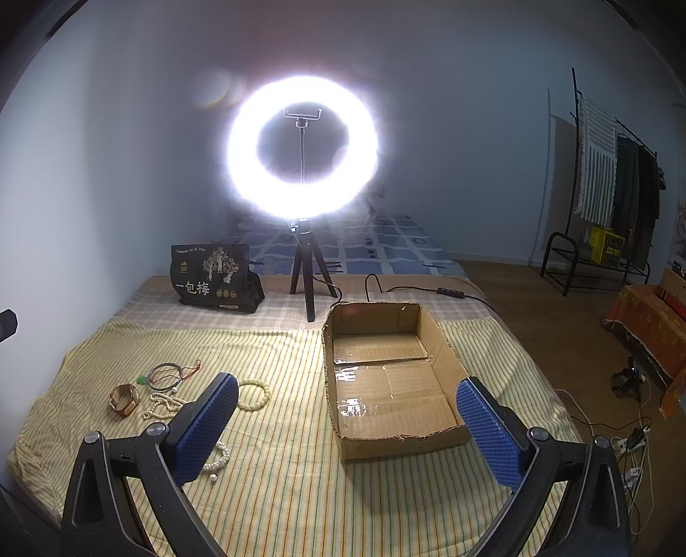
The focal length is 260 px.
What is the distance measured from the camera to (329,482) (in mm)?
239

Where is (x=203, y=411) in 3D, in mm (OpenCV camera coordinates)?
(-50, 40, 77)

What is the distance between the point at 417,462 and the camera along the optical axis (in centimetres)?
25.7

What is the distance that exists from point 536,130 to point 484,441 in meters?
2.321

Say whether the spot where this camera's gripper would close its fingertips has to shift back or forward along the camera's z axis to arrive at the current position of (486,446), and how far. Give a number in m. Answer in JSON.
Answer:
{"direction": "back", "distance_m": 0.056}

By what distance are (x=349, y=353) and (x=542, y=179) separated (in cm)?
216.2

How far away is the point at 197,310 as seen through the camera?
1.796ft

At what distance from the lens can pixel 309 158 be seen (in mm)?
439

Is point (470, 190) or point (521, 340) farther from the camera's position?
point (470, 190)

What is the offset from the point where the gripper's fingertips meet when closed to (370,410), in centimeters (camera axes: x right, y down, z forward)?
(3.3, 11.2, 19.7)

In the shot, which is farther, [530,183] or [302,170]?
[530,183]

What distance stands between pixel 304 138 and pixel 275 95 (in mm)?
104

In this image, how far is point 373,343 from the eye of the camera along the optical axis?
17.76 inches

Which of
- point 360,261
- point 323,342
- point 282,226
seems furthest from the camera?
point 282,226

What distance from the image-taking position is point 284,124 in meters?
0.401

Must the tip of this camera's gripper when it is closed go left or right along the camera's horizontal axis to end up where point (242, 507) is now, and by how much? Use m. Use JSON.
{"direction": "left", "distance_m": 0.111}

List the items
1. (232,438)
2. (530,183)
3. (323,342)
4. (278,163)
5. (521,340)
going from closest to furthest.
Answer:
1. (232,438)
2. (323,342)
3. (278,163)
4. (521,340)
5. (530,183)

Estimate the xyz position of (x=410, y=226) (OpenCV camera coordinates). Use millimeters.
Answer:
(358, -391, 1381)

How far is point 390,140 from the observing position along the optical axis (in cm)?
149.7

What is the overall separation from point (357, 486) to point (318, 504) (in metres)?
0.047

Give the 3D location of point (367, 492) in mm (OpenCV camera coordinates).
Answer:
(24, 208, 227)

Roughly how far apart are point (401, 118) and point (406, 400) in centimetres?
173.3

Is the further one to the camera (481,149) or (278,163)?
(481,149)

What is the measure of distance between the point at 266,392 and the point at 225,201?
3.706 ft

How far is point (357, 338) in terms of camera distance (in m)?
0.464

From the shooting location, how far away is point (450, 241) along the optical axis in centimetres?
182.6

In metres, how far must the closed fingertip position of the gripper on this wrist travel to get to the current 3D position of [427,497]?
0.217
